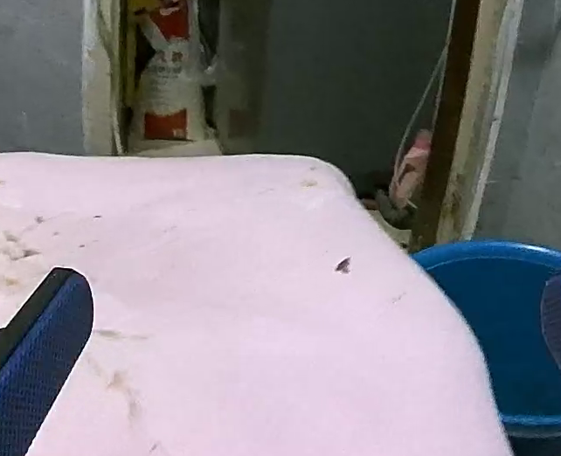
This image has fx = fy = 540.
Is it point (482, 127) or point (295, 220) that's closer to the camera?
point (295, 220)
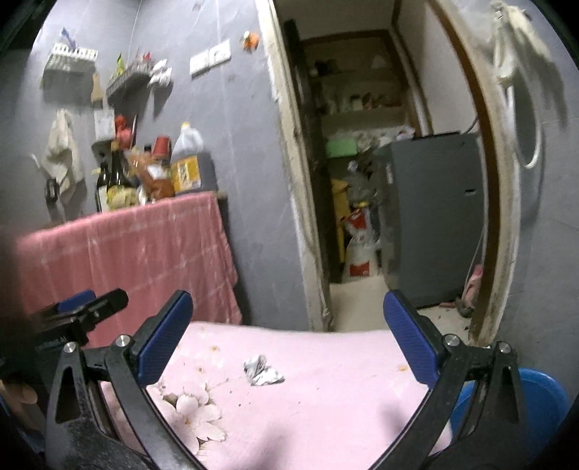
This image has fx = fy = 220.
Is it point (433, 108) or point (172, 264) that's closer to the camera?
point (172, 264)
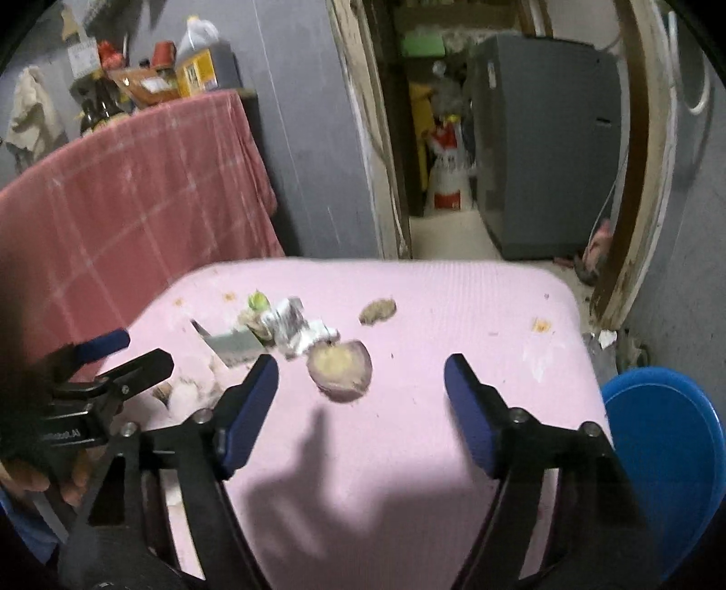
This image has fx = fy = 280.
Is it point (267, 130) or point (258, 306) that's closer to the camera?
point (258, 306)
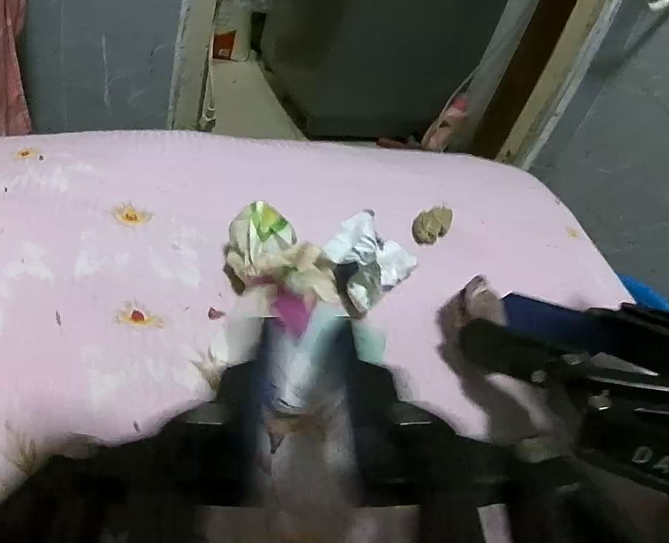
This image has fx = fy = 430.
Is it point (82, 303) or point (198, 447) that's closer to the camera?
point (198, 447)
